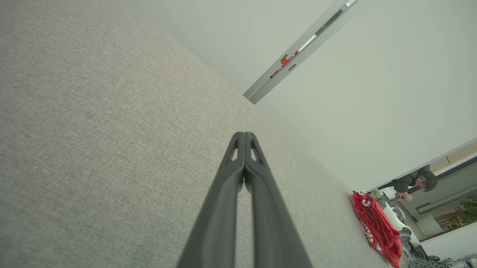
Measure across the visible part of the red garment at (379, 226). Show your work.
Real size: about 7.3 cm
Opposite edges: (366, 236), (388, 220)
Apparent size = sqrt((388 - 366)^2 + (236 - 220)^2) = 27 px
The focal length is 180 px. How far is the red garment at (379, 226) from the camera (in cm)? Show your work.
Depth = focal length * real size / apparent size = 180 * 7.3 / 27 = 48.7 cm
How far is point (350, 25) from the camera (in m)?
0.653
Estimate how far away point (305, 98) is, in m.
0.826
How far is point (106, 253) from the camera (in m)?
0.140
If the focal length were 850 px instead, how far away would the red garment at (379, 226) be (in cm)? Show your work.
Depth = focal length * real size / apparent size = 850 * 7.3 / 27 = 229.8 cm
